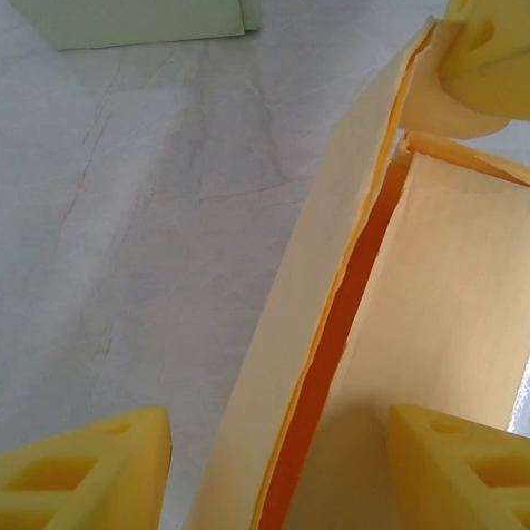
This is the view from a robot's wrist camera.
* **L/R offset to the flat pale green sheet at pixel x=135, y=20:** left 66 mm
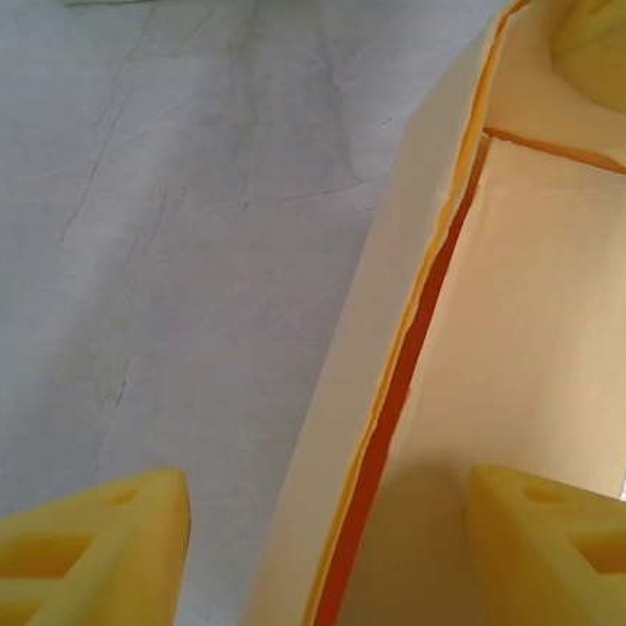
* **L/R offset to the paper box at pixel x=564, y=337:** right 39 mm
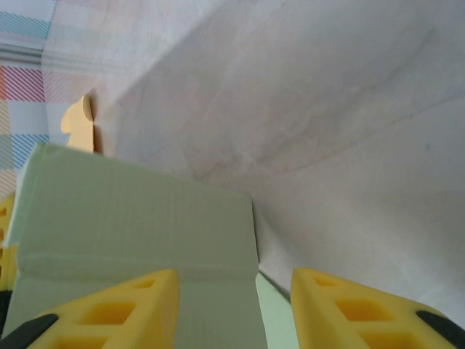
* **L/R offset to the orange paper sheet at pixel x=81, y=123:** left 231 mm
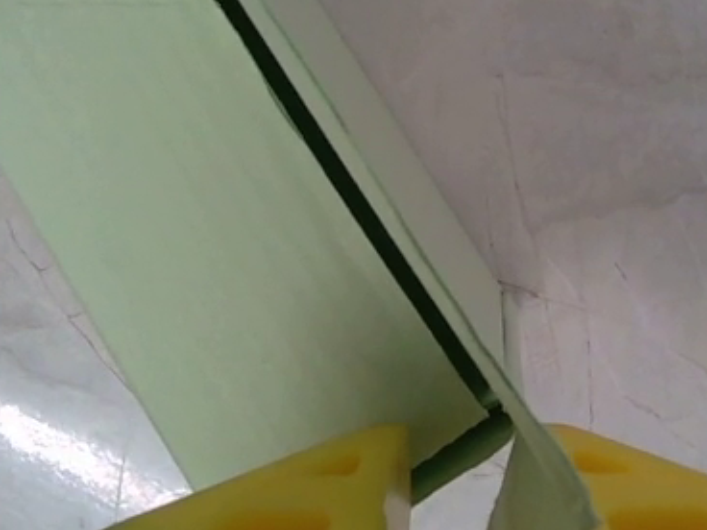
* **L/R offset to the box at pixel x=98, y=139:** left 48 mm
